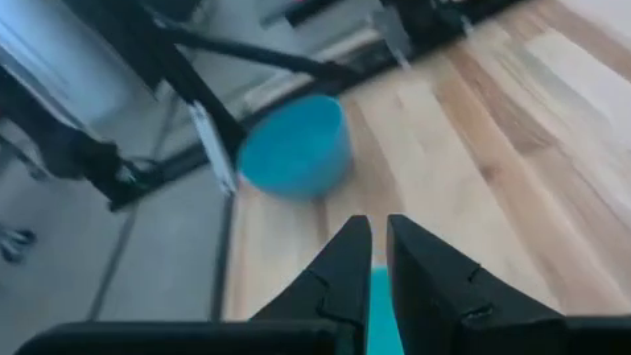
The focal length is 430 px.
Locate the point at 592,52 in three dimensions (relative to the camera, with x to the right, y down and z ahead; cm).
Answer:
(32.0, -14.5, 47.2)

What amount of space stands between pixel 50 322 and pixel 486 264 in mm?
2573

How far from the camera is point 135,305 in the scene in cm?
204.7

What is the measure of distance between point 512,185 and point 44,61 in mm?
4409

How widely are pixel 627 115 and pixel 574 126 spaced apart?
0.046 m

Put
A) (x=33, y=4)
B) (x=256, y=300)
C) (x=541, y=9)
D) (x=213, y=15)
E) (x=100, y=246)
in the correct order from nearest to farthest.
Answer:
(x=256, y=300)
(x=541, y=9)
(x=100, y=246)
(x=33, y=4)
(x=213, y=15)

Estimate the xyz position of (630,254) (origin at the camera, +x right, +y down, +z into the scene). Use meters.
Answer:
(0.239, 0.058, 0.315)

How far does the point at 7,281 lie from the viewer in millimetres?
2926

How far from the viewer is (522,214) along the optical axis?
1.261ft

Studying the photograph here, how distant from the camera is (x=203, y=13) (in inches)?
186.81

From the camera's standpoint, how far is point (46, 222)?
10.860ft

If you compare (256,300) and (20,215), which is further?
(20,215)

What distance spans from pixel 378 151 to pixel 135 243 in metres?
2.208

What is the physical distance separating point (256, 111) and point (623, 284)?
59.7 centimetres

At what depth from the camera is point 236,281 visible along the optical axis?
519 millimetres

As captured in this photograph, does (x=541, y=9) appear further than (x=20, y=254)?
No

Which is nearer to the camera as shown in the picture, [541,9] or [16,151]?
[541,9]

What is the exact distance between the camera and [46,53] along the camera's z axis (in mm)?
3816

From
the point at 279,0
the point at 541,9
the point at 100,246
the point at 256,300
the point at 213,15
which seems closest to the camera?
the point at 256,300

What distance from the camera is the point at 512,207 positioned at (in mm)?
393

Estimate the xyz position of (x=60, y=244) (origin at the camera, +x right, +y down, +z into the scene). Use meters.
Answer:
(-1.683, 0.442, 2.920)

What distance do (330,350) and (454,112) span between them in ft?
1.729

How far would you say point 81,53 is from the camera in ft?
12.887
